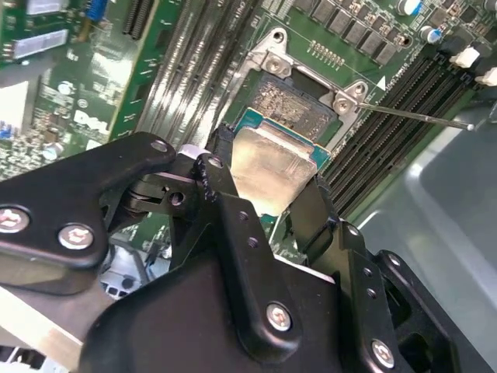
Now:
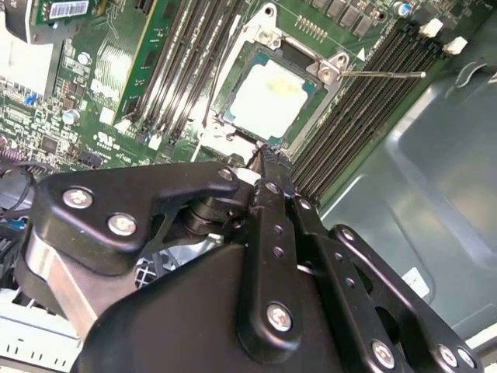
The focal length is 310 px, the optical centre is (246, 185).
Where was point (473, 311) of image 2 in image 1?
out of view
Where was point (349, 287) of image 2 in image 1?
on the gripper
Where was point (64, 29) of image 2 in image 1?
[37, 64]
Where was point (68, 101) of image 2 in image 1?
[49, 134]
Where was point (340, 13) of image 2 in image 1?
[359, 39]
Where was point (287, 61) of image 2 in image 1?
[298, 91]
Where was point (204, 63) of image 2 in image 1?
[204, 93]
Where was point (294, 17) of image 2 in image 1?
[307, 42]
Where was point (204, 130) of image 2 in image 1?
hidden
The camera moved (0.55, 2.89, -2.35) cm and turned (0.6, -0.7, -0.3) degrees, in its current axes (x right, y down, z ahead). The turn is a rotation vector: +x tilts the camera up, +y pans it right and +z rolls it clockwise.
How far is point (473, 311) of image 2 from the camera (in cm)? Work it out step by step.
In image 1: out of view, so can't triangulate
Depth ≈ 12.6 cm
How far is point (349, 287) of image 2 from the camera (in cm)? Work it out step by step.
In image 1: it moves with the camera, so can't triangulate
Depth ≈ 8.2 cm
